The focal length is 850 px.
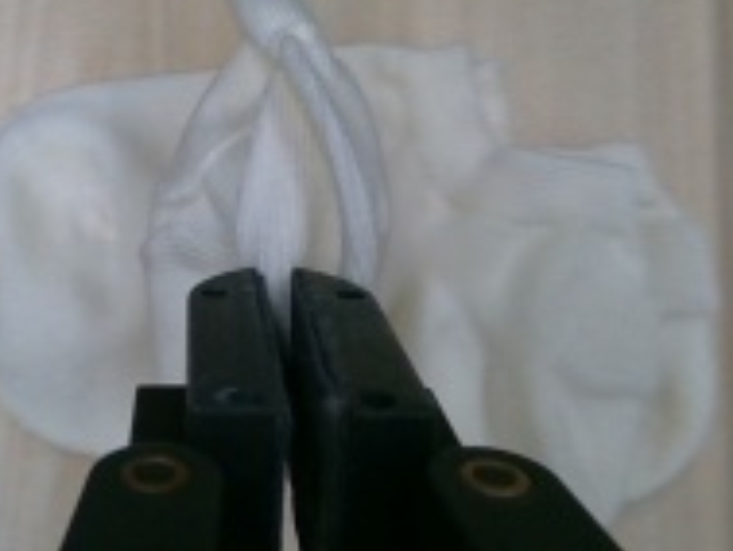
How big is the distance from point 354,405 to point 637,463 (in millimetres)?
125

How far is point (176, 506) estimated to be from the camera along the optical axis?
0.210ft

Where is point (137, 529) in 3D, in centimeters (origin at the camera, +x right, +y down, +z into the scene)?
(-1.7, 1.9, 6.1)

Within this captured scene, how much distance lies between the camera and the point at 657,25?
20.1 cm

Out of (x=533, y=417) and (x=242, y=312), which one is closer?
(x=242, y=312)

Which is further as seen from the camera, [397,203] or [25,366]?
[397,203]

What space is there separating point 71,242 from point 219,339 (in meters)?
0.090

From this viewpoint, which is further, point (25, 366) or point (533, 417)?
point (533, 417)

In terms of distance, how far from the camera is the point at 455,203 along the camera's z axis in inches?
7.32

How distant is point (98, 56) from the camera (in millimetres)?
174

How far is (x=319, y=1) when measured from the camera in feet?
0.610

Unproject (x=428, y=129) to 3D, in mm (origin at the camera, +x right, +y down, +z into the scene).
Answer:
(12, -31, 187)

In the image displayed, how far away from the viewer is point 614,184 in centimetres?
19.4

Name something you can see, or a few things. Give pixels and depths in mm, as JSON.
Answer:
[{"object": "sock", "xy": [568, 277], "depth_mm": 189}]

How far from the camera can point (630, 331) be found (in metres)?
0.191

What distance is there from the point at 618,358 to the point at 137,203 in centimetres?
10.5

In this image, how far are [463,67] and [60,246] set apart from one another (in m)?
0.095

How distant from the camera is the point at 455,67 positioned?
0.190m
